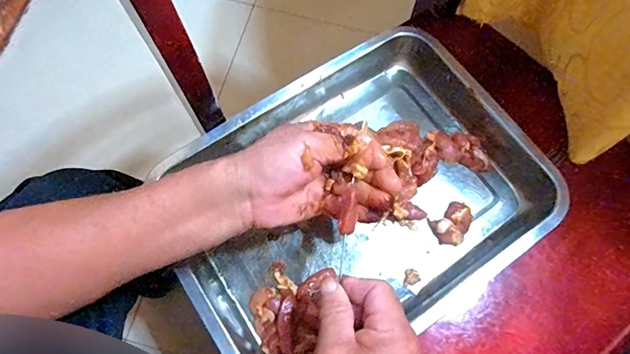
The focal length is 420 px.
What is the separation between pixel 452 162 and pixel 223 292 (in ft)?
0.88

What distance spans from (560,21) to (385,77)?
187 mm

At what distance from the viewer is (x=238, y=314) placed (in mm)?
394

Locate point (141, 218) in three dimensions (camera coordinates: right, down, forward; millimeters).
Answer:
(-124, 30, 298)

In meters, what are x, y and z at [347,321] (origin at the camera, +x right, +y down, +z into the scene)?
(0.023, 0.102, 0.292)

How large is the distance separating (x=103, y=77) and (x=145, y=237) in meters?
0.82

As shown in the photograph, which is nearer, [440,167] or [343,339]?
[343,339]

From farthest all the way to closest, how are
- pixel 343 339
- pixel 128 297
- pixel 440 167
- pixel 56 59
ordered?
pixel 56 59
pixel 128 297
pixel 440 167
pixel 343 339

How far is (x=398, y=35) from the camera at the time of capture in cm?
45.4

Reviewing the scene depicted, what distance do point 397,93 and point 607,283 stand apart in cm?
28.7

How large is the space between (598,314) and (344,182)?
0.29m

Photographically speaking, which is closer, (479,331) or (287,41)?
(479,331)

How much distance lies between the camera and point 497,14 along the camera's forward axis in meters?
0.49

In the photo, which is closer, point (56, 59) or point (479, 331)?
point (479, 331)

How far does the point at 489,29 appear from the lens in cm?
52.2

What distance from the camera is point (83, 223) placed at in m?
0.29

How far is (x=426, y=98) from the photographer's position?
0.47 meters

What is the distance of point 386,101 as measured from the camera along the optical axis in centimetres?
46.8

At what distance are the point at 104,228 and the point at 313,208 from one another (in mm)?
159

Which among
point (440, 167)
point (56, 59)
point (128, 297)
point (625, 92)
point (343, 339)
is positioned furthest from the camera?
point (56, 59)

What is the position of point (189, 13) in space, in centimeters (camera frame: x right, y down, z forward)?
(-29.1, -38.0, 96.7)

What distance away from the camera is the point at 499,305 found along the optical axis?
0.40 m

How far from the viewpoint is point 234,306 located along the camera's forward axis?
0.40 m
